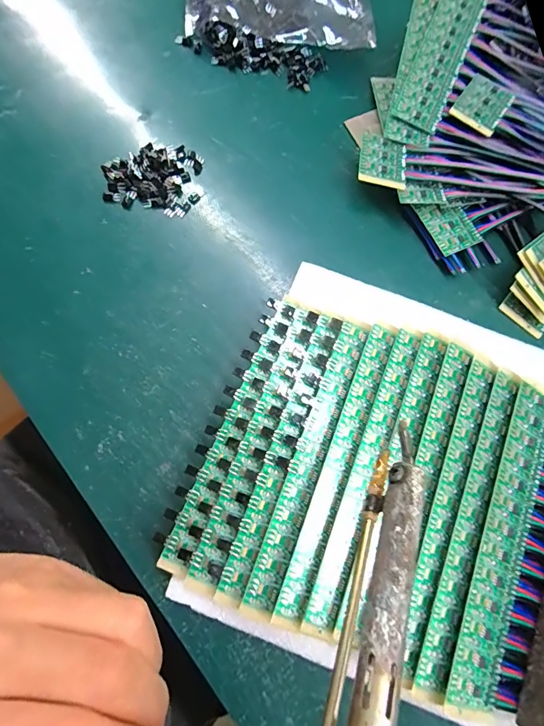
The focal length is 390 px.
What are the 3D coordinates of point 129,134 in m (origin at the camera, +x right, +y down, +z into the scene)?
(-0.105, -0.168, 0.291)

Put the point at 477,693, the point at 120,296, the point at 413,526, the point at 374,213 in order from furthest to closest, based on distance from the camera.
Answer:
1. the point at 374,213
2. the point at 120,296
3. the point at 477,693
4. the point at 413,526

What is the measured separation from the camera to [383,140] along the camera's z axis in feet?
0.91

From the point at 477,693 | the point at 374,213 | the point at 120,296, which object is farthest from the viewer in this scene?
the point at 374,213

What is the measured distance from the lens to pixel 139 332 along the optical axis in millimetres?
253

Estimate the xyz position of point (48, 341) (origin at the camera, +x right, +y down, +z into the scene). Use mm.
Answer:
(-140, -13, 248)

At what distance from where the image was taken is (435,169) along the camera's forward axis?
276mm

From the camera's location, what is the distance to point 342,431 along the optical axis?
0.21 meters

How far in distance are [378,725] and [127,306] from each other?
0.24m

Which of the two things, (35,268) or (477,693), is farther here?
(35,268)

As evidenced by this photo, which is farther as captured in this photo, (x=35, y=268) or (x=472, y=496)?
(x=35, y=268)

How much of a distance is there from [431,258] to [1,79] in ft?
1.14

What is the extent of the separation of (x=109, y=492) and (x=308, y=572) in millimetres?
119

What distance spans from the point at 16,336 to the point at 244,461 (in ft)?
0.55

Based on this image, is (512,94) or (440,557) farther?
(512,94)

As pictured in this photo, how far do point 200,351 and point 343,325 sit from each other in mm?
91

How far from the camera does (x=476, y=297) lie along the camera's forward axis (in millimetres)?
270

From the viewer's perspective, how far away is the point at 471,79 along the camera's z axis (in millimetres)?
281

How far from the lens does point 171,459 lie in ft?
0.77

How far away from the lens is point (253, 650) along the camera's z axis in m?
0.21

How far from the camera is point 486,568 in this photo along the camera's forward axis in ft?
0.63

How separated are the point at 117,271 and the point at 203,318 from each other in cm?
6.7

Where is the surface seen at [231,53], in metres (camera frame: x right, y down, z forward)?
(-0.032, -0.246, 0.314)
